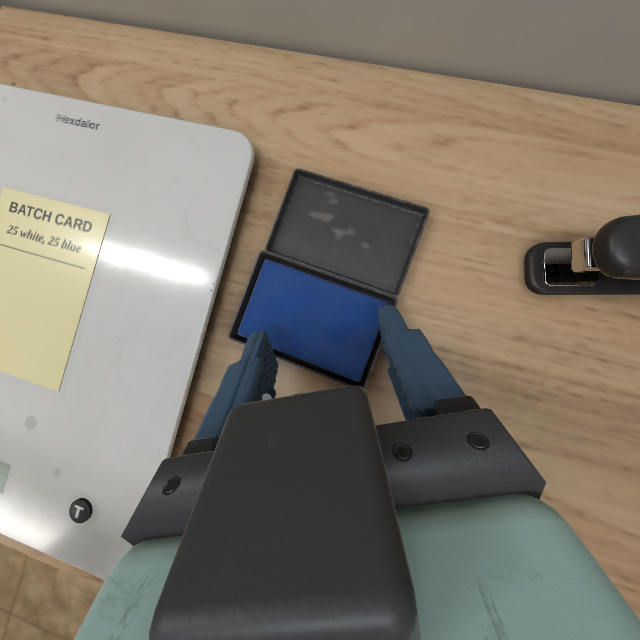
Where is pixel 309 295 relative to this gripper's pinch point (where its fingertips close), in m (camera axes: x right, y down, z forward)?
(-0.011, -0.029, 0.032)

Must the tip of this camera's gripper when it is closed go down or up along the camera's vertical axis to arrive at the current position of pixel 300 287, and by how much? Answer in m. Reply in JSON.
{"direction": "up", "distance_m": 0.035}

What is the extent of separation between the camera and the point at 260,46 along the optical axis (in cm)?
21.7

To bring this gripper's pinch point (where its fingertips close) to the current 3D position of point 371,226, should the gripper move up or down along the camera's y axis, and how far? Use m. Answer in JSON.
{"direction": "up", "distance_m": 0.084}

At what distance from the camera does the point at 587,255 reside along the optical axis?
14.5cm

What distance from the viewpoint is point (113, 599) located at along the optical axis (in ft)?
0.160

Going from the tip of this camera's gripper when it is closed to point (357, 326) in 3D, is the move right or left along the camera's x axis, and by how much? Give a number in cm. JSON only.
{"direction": "right", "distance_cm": 2.4}

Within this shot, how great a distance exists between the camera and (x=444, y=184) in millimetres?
196

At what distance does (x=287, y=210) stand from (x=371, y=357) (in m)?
0.135

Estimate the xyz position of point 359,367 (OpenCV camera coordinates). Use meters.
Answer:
(0.029, 0.034, 0.183)

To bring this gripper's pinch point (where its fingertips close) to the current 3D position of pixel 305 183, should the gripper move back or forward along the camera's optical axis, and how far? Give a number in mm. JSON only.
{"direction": "forward", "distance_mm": 47}

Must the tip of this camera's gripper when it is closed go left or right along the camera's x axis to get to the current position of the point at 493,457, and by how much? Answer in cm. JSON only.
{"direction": "right", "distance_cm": 3.5}

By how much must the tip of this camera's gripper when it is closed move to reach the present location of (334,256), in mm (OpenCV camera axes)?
(8, -61, 42)

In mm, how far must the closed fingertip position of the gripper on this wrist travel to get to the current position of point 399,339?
53

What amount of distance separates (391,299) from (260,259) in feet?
0.341

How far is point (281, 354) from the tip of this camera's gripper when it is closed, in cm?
5.4

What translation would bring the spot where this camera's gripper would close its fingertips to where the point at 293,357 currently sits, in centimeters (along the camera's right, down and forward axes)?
(-2.4, 1.8, 4.0)

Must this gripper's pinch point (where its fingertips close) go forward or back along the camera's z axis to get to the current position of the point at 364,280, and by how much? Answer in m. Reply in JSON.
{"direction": "forward", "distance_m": 0.039}

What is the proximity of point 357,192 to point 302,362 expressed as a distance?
0.459 feet

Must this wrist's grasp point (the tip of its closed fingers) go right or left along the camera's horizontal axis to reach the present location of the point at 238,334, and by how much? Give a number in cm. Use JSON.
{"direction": "left", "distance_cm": 6.6}
